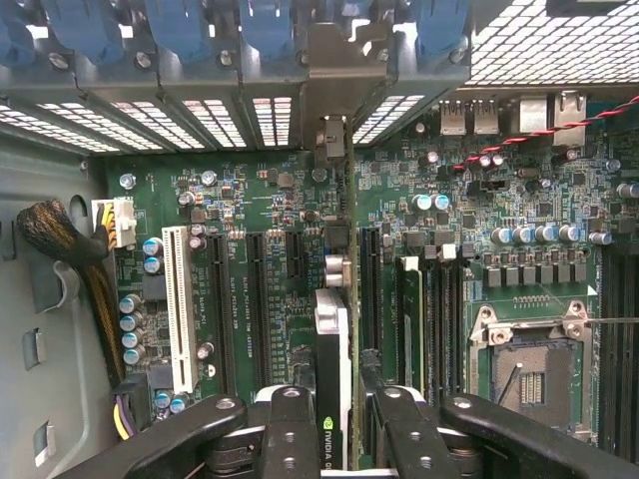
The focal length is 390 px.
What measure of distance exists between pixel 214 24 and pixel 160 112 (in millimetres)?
39

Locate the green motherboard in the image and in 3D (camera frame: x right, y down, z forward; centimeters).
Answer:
(261,200), at (-3.1, -2.4, 21.1)

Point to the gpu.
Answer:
(333, 344)

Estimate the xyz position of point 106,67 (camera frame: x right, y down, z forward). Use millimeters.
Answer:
(-53, -44, 97)

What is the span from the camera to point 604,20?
119mm

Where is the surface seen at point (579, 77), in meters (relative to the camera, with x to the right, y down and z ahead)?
(0.117, -0.075, 0.174)

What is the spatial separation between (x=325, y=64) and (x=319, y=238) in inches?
4.80

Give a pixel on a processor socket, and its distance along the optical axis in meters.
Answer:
(524, 365), 0.229 meters

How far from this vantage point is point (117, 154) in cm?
19.9

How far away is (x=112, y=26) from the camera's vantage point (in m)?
0.089

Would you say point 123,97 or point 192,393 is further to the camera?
point 192,393

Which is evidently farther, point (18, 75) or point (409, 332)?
point (409, 332)

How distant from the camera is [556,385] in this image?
233 mm

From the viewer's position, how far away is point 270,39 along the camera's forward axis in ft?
0.305

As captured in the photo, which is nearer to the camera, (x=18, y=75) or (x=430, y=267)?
(x=18, y=75)

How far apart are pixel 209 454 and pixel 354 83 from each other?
9.9 centimetres

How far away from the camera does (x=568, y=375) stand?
0.233m

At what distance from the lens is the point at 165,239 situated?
0.645 feet

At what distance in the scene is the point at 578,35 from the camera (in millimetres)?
129

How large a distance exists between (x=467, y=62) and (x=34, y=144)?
163mm
